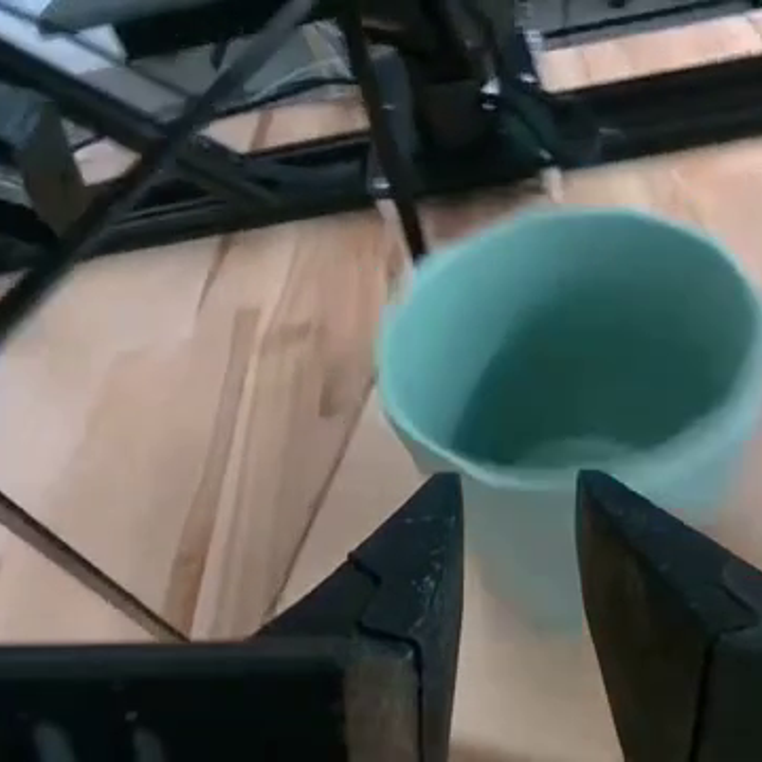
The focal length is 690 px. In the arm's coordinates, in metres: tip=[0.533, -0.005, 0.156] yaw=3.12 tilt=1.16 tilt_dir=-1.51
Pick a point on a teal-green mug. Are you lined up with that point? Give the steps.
Teal-green mug: pixel (585, 403)
Spot straight below the gripper: (570, 739)
Error right in the image ≈ 0.016 m
Error up in the image ≈ 0.084 m
Image right, in the arm's axes = (cos(yaw), sin(yaw)) = (cos(3.12), sin(3.12)) = (-1.000, 0.022)
Image up, in the arm's axes = (-sin(yaw), cos(yaw)) = (-0.022, -1.000)
Move = error right × image right + error up × image up = 0.016 × (-1.000, 0.022) + 0.084 × (-0.022, -1.000) = (-0.018, -0.084) m
Target = tip + move = (0.533, -0.005) + (-0.018, -0.084) = (0.515, -0.089) m
Length of the move = √((-0.018)² + (-0.084)²) = 0.086 m
Lined up (within 0.02 m)? 0.086 ≥ 0.02, so no
